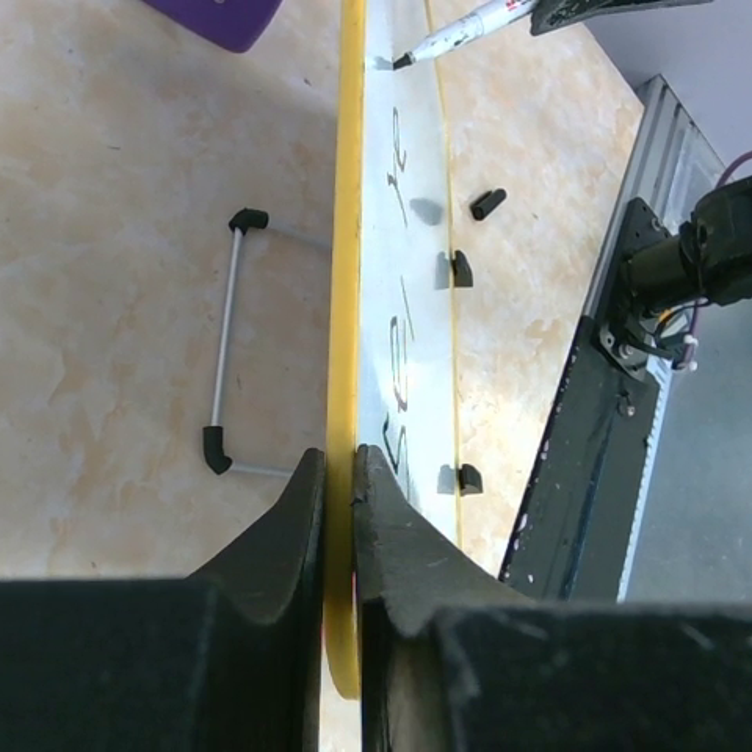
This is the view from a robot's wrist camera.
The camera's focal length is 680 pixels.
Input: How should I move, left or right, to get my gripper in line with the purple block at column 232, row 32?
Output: left
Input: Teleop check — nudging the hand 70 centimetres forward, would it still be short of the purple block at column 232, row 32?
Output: No.
